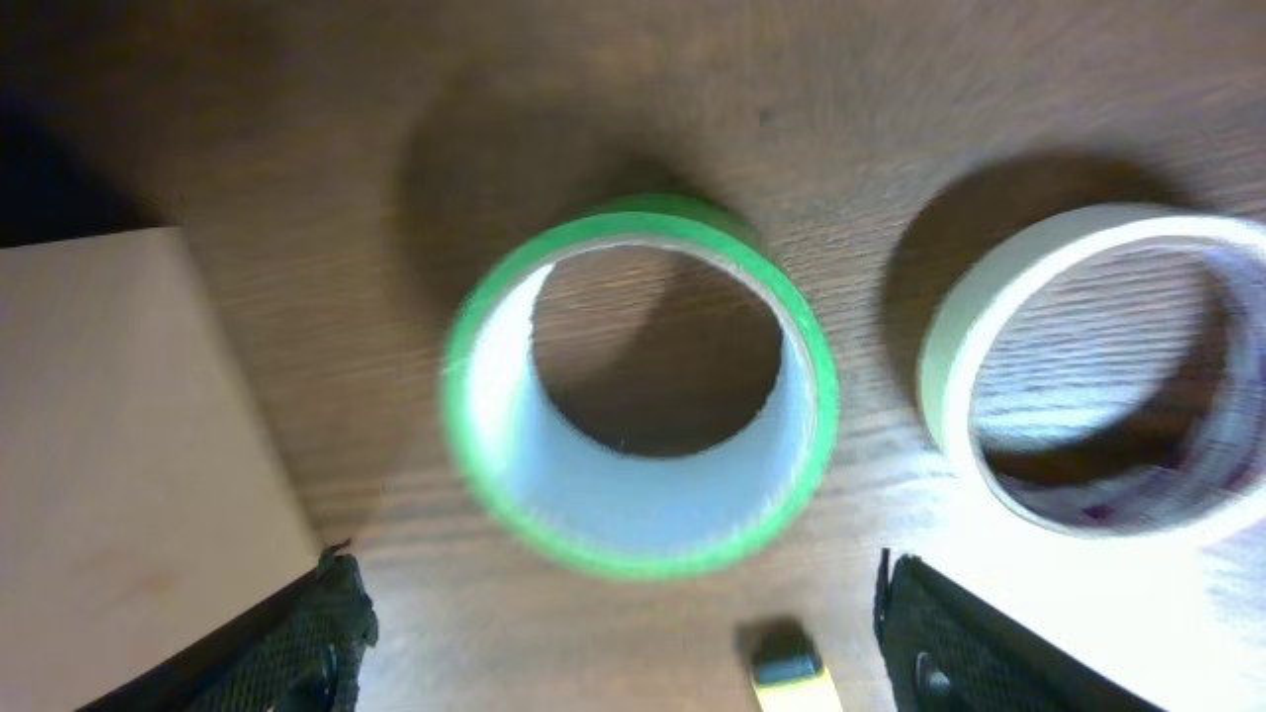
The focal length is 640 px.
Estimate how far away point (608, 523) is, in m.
0.173
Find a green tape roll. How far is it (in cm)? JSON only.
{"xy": [626, 515], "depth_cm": 17.7}
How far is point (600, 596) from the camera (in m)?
0.226
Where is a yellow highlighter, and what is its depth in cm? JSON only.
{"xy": [788, 651], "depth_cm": 22.4}
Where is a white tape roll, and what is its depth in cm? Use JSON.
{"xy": [1189, 497], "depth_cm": 17.3}
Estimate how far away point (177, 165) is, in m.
0.194
